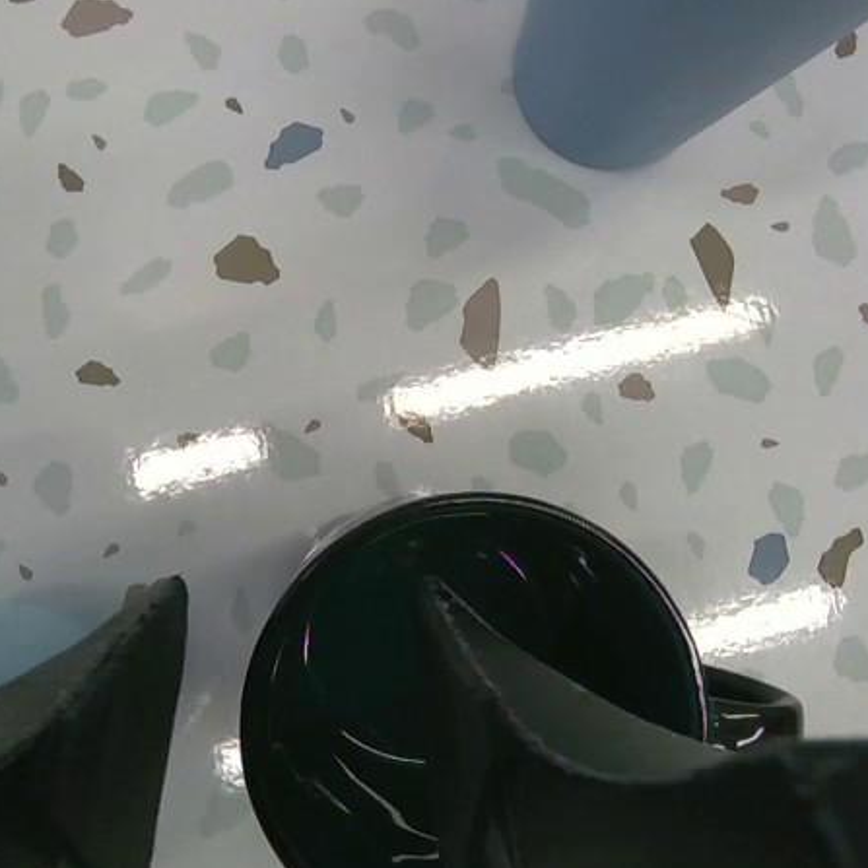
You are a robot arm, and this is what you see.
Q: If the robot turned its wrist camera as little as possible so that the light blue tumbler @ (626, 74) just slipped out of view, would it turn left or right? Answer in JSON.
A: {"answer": "left"}
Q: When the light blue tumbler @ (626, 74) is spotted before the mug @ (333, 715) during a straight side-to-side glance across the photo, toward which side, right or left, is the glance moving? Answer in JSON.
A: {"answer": "left"}
